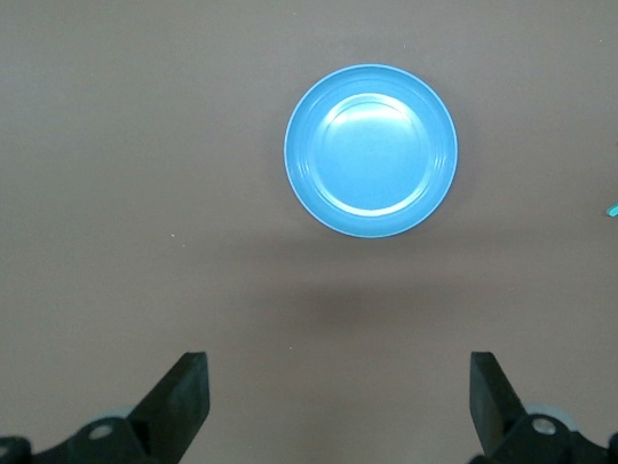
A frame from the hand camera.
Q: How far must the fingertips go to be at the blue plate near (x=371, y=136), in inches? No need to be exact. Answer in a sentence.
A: The fingertips are 15 inches from the blue plate near (x=371, y=136).
